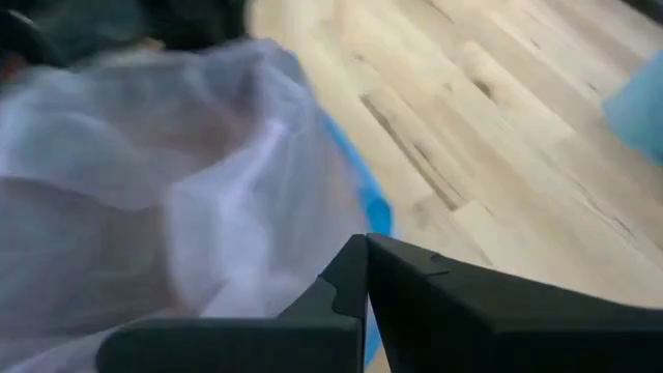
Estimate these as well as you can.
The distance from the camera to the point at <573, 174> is 37.5 centimetres.
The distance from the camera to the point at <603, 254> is 34.1 centimetres.
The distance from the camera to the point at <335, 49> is 50.1 centimetres.
